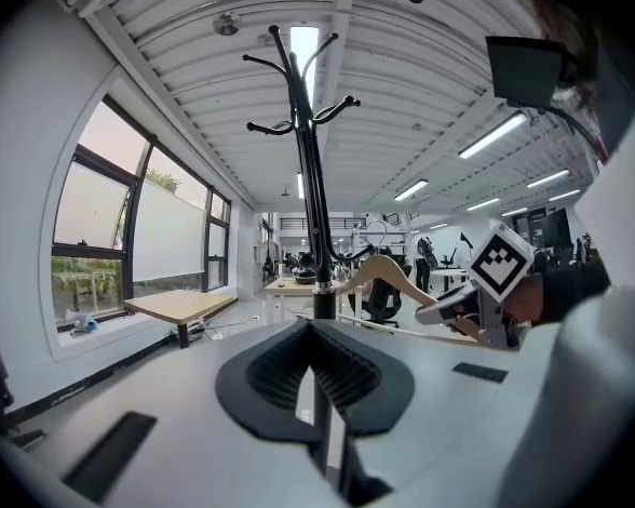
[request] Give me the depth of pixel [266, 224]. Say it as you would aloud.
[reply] Four hundred forty-nine centimetres.
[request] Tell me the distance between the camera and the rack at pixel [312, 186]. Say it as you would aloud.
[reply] Thirty-three centimetres.
